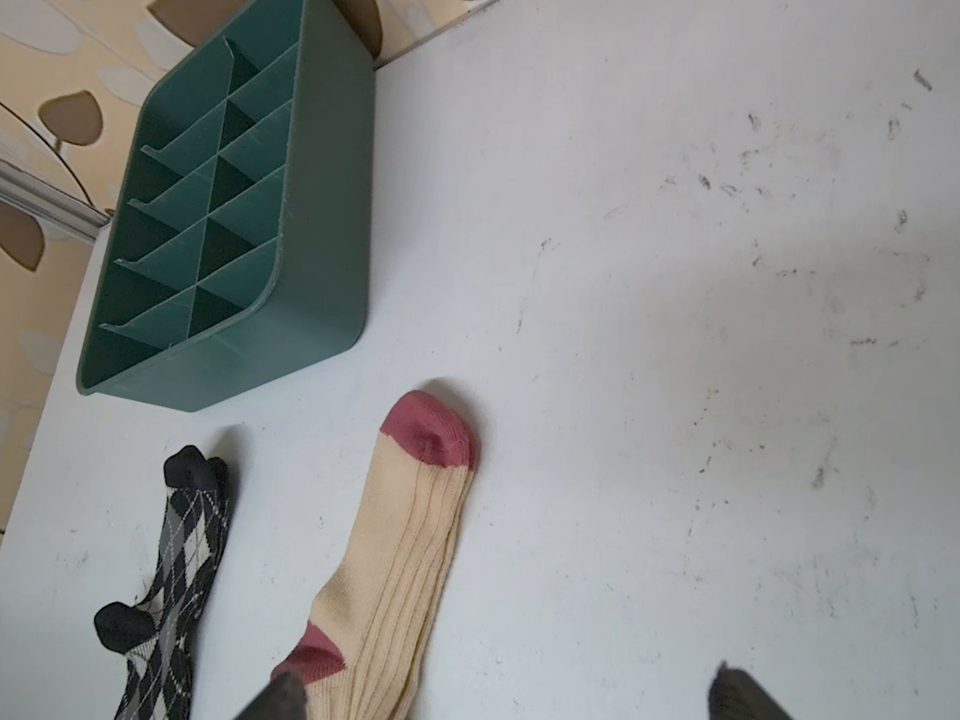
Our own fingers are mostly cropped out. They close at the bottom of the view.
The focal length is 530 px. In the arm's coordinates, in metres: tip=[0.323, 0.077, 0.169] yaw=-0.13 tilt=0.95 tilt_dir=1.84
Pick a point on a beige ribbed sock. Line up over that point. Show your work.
Beige ribbed sock: at (357, 658)
Where the gripper would land: (682, 658)
Offset right in the picture ≈ -0.177 m
Offset up in the picture ≈ -0.003 m
Picture right, in the arm's axes = (cos(yaw), sin(yaw)) = (cos(-0.13), sin(-0.13)) = (0.992, -0.130)
Picture up, in the arm's axes = (-sin(yaw), cos(yaw)) = (0.130, 0.992)
Move = offset right * picture right + offset up * picture up = -0.177 * (0.992, -0.130) + (-0.003) * (0.130, 0.992) = (-0.176, 0.020) m
Target = tip + move = (0.323, 0.077) + (-0.176, 0.020) = (0.147, 0.097) m
Distance to move = sqrt((-0.176)^2 + 0.020^2) = 0.177 m
Lined up already (within 0.02 m)? 0.177 >= 0.02, so no
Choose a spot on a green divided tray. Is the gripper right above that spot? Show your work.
Green divided tray: at (205, 295)
Where the gripper would land: (682, 658)
Offset right in the picture ≈ -0.307 m
Offset up in the picture ≈ 0.228 m
Picture right, in the arm's axes = (cos(yaw), sin(yaw)) = (cos(-0.13), sin(-0.13)) = (0.992, -0.130)
Picture up, in the arm's axes = (-sin(yaw), cos(yaw)) = (0.130, 0.992)
Move = offset right * picture right + offset up * picture up = -0.307 * (0.992, -0.130) + 0.228 * (0.130, 0.992) = (-0.275, 0.266) m
Target = tip + move = (0.323, 0.077) + (-0.275, 0.266) = (0.048, 0.343) m
Distance to move = sqrt((-0.275)^2 + 0.266^2) = 0.383 m
Lined up (within 0.02 m)? 0.383 >= 0.02, so no
